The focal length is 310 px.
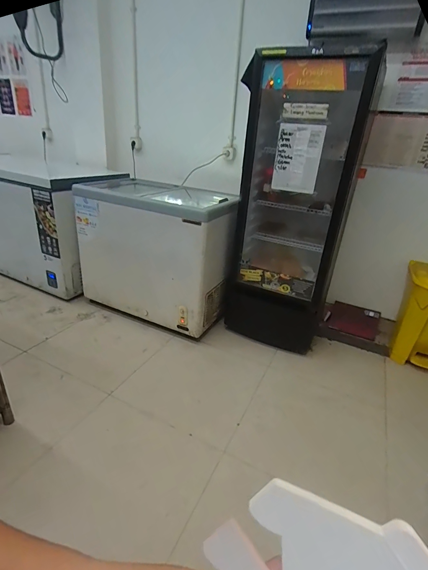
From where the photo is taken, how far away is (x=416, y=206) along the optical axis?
6.168 ft

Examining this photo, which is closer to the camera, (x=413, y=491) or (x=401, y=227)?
(x=413, y=491)

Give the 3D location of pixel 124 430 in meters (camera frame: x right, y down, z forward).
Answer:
(-0.381, 0.618, 1.321)

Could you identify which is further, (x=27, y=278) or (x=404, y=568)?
(x=27, y=278)

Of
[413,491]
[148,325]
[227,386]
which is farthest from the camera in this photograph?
[148,325]

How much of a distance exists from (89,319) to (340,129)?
1.81 metres

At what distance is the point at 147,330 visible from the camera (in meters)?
1.92

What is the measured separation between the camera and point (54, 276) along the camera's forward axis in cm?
219.5

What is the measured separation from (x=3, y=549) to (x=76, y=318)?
6.405 ft

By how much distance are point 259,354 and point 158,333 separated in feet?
2.05

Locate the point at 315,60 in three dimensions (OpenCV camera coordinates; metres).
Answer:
(0.417, -0.925, 1.279)

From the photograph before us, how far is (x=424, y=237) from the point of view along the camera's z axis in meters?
1.94

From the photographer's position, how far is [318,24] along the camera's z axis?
1.51m

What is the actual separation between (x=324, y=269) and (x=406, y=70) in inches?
42.48

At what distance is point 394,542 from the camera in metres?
0.18

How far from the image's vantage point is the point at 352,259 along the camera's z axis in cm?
215.3

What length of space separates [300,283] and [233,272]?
15.77 inches

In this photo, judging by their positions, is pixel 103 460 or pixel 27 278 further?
pixel 27 278

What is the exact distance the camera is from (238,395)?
1.59 meters

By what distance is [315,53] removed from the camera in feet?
4.11

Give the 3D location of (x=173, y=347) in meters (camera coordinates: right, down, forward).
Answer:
(-0.239, 0.367, 1.825)

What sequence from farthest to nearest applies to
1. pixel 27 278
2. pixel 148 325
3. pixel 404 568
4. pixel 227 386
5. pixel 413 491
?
pixel 27 278 → pixel 148 325 → pixel 227 386 → pixel 413 491 → pixel 404 568

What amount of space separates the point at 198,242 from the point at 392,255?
1307 millimetres
